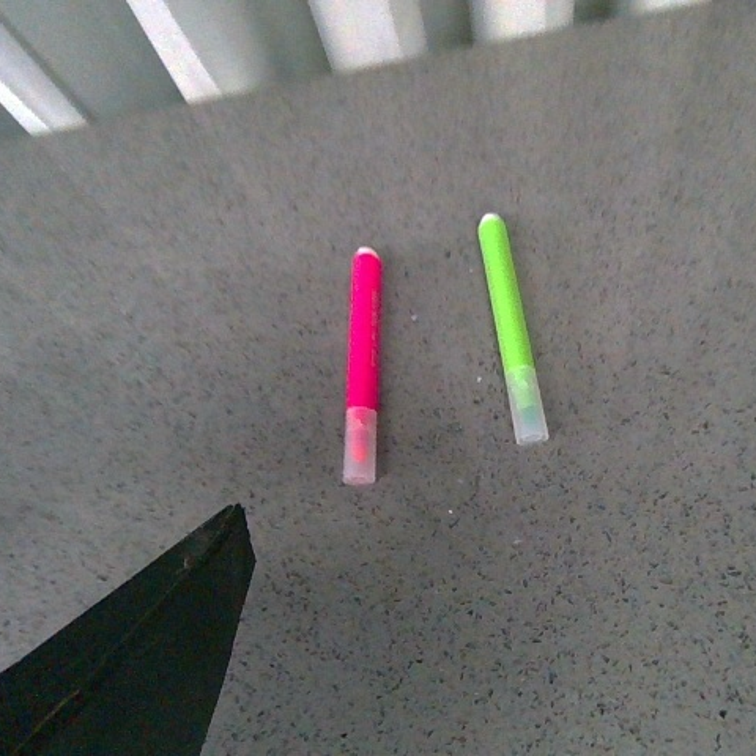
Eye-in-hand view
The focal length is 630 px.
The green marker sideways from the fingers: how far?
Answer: Approximately 2.3 centimeters right.
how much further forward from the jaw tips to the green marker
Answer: Around 21.1 centimeters to go.
